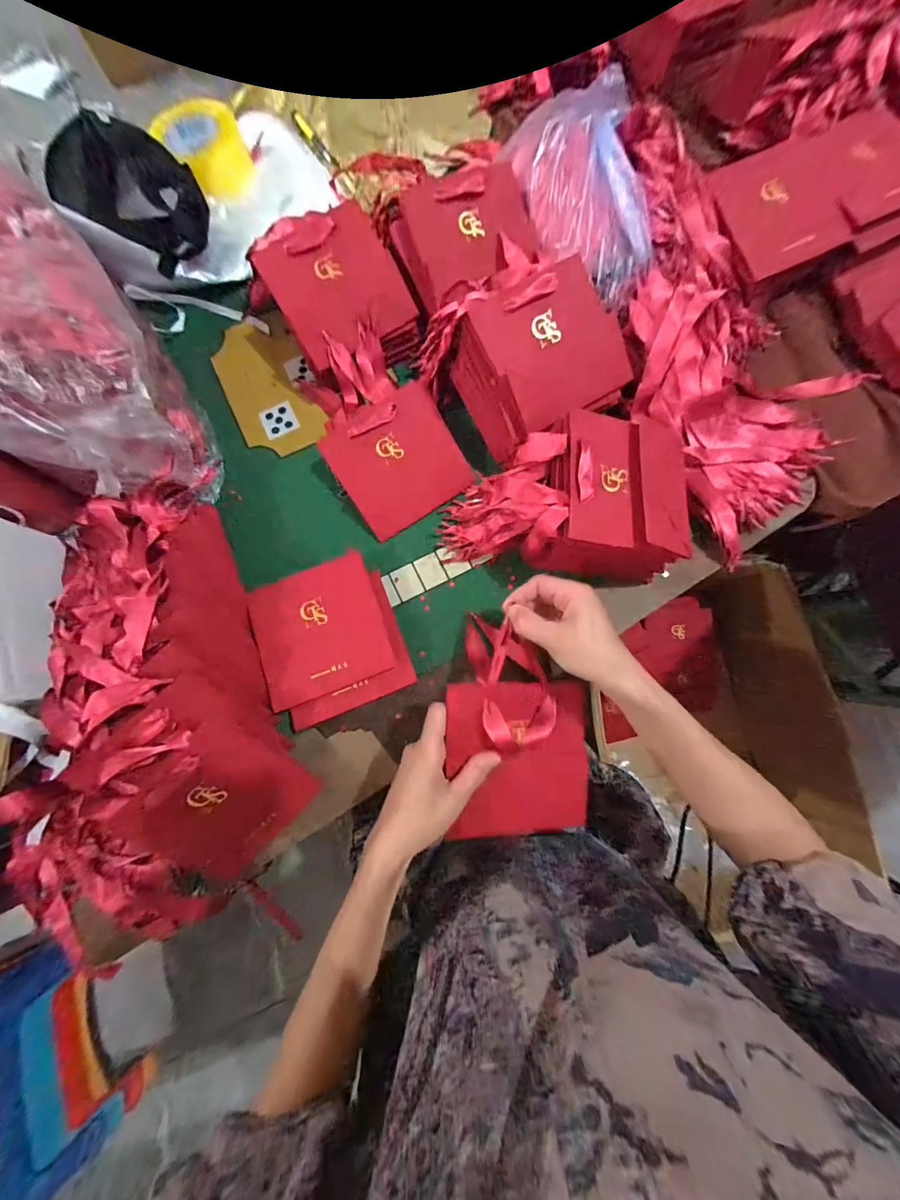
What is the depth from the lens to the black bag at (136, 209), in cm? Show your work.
Edges: (70, 119), (194, 259)
Physical size across the line of sight: about 24.1 cm
Size in pixels = sqrt((194 - 70)^2 + (259 - 119)^2) = 187 px
Focal length: about 380 px
Depth = focal length * physical size / size in pixels = 380 * 24.1 / 187 = 49.0 cm
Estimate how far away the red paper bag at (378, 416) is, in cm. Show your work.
Edges: (325, 333), (433, 512)
Physical size across the line of sight: about 25.6 cm
Size in pixels = sqrt((433 - 325)^2 + (512 - 333)^2) = 209 px
Depth = focal length * physical size / size in pixels = 380 * 25.6 / 209 = 46.5 cm
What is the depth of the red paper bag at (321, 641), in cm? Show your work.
Edges: (258, 655), (379, 607)
Physical size across the line of sight: about 14.5 cm
Size in pixels = sqrt((379 - 258)^2 + (655 - 607)^2) = 130 px
Depth = focal length * physical size / size in pixels = 380 * 14.5 / 130 = 42.4 cm
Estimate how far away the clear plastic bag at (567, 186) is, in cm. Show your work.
Edges: (541, 103), (628, 298)
Physical size across the line of sight: about 24.0 cm
Size in pixels = sqrt((628 - 541)^2 + (298 - 103)^2) = 214 px
Depth = focal length * physical size / size in pixels = 380 * 24.0 / 214 = 42.6 cm
